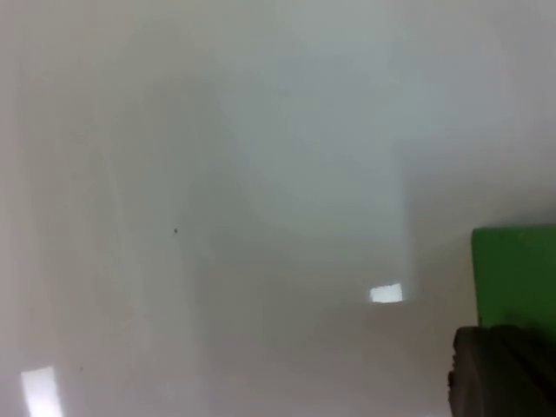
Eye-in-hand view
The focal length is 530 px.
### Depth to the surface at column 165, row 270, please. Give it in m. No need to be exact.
Maybe 0.14 m.

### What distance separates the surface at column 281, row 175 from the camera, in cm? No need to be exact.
Roughly 14 cm from the viewpoint.

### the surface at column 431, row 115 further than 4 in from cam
Yes

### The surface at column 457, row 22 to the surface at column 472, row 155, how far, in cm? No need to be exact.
I get 4 cm.

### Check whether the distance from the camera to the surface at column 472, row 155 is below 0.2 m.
Yes

